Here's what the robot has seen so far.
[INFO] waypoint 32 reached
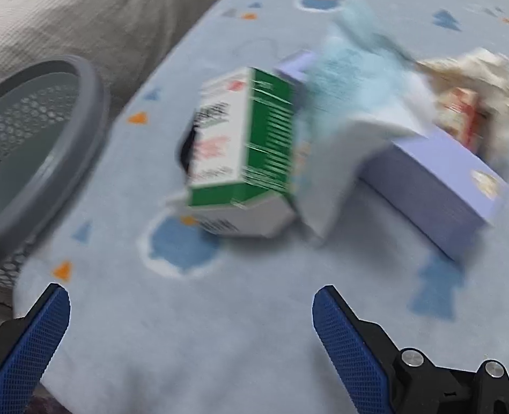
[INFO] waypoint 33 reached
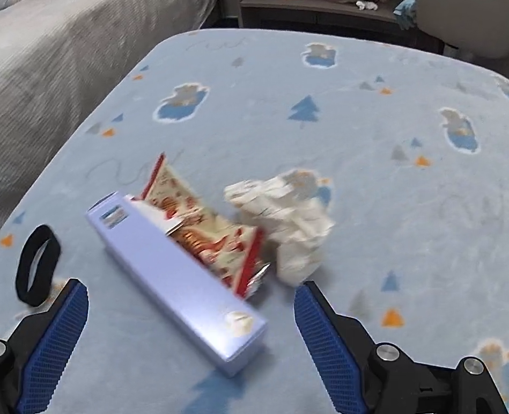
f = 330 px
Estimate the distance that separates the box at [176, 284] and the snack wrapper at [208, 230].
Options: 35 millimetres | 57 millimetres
57 millimetres
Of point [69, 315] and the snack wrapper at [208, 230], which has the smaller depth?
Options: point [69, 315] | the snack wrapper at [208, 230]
point [69, 315]
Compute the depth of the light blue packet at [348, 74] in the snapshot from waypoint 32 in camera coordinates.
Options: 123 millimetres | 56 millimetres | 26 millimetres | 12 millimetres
123 millimetres
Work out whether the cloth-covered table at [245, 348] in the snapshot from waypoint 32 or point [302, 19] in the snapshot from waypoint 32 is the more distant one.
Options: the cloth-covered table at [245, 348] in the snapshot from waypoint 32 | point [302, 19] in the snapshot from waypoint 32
point [302, 19] in the snapshot from waypoint 32
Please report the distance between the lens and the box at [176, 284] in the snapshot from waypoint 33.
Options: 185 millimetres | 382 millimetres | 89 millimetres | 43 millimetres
185 millimetres
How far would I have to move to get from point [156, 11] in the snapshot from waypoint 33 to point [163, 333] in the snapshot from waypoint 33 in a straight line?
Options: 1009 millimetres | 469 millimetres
1009 millimetres
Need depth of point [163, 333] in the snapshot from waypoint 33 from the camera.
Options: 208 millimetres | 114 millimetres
208 millimetres
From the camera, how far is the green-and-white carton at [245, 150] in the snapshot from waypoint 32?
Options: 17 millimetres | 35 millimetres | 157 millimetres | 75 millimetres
157 millimetres
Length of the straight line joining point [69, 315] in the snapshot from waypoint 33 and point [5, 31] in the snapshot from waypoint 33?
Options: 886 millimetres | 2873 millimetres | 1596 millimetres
886 millimetres
